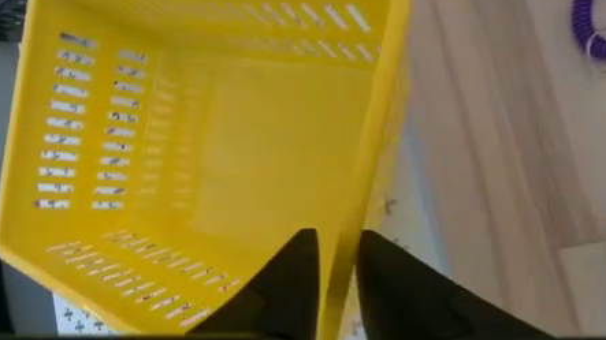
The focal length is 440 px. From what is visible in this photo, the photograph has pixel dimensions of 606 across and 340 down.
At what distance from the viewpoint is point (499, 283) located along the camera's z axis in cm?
26.4

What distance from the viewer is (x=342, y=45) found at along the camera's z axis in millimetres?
133

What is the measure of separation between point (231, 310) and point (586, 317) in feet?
0.817

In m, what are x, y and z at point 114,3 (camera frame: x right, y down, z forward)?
(-0.065, -0.057, 0.151)

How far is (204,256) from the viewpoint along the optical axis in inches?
6.94

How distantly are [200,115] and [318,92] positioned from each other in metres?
0.056

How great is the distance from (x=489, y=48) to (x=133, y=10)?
0.687 ft

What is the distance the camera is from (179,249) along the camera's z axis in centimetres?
17.9

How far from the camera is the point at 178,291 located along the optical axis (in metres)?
0.152

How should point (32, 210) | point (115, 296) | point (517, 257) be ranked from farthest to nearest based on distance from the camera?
1. point (517, 257)
2. point (32, 210)
3. point (115, 296)

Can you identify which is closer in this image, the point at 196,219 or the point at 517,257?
the point at 196,219

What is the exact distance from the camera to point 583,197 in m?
0.245

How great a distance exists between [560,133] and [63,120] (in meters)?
0.251

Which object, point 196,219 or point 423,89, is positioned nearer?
point 196,219

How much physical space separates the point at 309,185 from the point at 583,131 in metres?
0.176

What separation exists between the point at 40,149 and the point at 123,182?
3.6cm

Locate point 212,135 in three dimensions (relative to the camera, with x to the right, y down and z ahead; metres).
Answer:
(-0.038, -0.014, 0.185)

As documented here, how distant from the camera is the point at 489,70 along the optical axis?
271 mm

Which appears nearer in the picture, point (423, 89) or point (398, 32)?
point (398, 32)

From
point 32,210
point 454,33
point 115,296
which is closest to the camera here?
point 115,296

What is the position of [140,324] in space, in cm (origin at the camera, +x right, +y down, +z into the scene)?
(-4.9, 4.7, 13.2)

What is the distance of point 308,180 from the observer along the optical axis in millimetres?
164

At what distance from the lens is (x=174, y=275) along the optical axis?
161 mm
